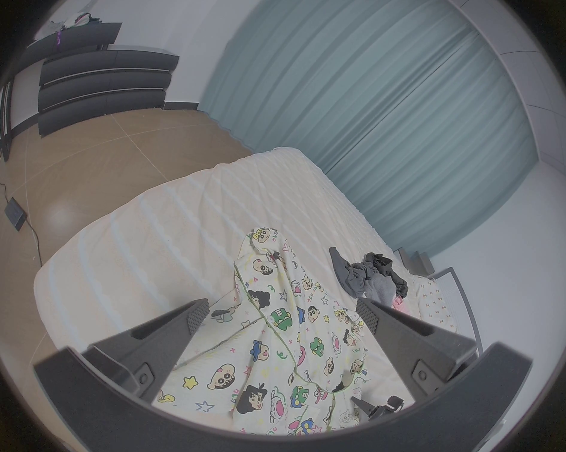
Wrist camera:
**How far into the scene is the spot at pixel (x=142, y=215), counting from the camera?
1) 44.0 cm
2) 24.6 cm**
2)

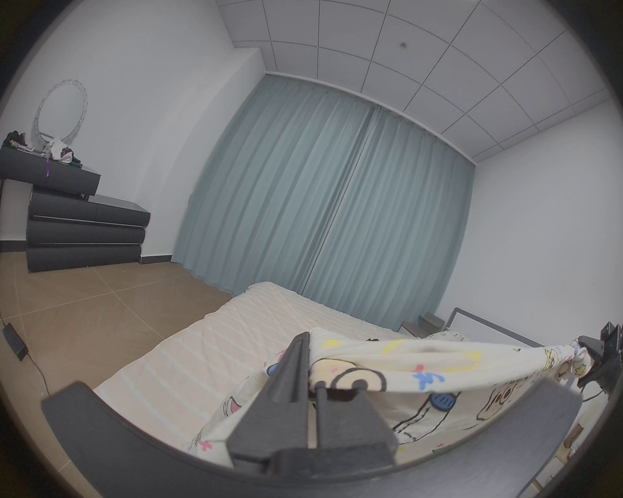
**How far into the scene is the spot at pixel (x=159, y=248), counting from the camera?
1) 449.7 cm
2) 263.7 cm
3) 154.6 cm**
3)

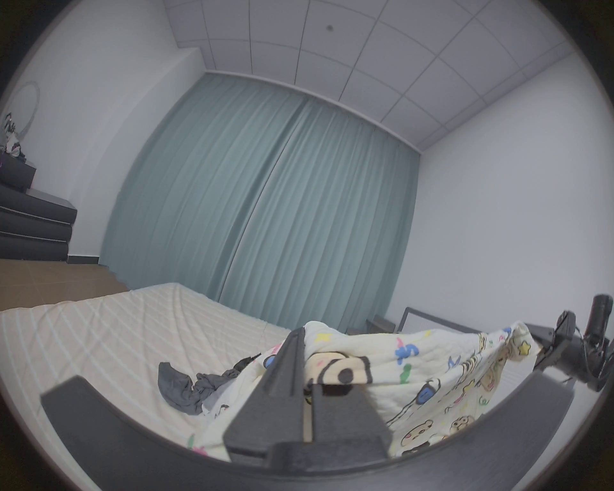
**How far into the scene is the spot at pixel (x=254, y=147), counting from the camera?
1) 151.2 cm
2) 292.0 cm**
1)

